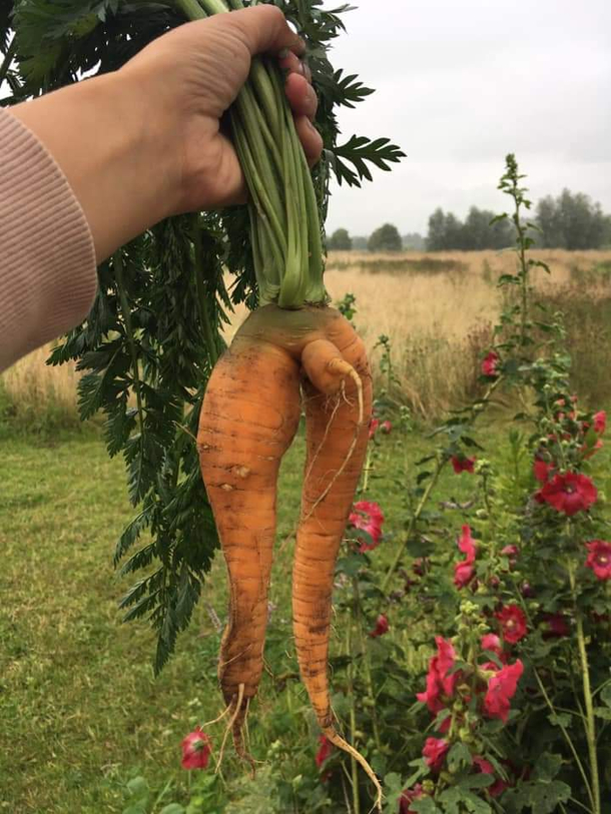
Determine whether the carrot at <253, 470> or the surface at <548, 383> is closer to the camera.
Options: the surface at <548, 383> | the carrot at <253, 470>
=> the carrot at <253, 470>
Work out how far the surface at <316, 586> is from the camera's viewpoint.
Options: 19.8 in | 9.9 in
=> 19.8 in
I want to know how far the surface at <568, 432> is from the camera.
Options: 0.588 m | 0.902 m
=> 0.588 m
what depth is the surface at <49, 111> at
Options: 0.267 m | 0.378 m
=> 0.378 m
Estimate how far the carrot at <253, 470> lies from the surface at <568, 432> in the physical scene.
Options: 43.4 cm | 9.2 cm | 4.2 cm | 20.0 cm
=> 20.0 cm
